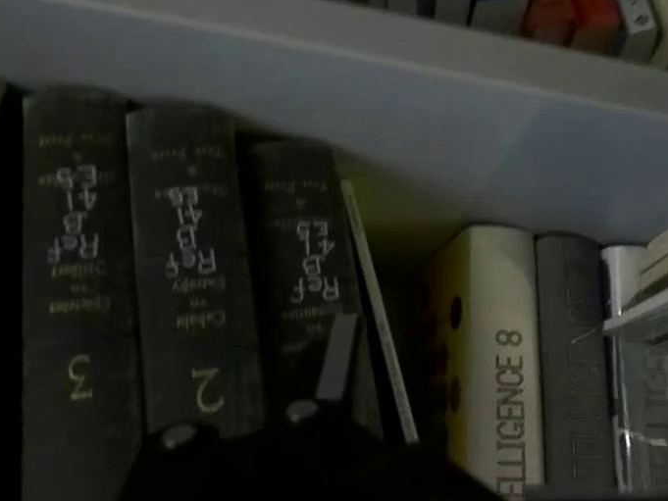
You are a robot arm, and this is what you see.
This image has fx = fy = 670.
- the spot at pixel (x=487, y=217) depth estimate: 368 millimeters
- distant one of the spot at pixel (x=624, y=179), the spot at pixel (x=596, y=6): the spot at pixel (x=596, y=6)
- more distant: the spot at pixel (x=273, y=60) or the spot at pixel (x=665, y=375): the spot at pixel (x=665, y=375)
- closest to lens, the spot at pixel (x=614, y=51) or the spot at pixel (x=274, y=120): the spot at pixel (x=274, y=120)
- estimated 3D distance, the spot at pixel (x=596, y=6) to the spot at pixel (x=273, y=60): 293 millimeters
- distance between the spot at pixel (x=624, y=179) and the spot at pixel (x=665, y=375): 116 millimeters
